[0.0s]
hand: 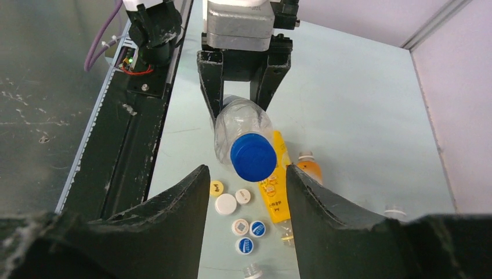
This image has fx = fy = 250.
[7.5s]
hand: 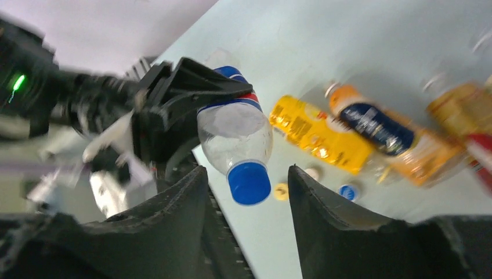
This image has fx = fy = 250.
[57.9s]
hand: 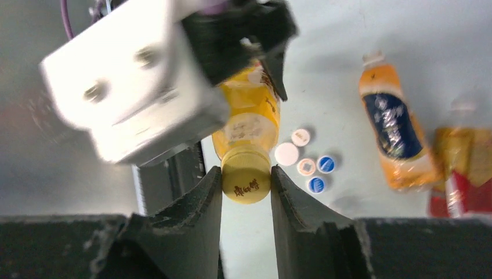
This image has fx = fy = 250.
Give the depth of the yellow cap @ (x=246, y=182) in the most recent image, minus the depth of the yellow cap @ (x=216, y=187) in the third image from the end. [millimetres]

-336 millimeters.

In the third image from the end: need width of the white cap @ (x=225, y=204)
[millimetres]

Approx. 41 millimeters.

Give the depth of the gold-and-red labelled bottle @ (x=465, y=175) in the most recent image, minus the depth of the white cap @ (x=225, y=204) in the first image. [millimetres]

-131 millimeters.

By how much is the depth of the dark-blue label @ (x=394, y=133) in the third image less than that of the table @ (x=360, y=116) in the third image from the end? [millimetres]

295 millimeters.

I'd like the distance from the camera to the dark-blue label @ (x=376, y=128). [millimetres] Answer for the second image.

Approx. 356 millimeters.

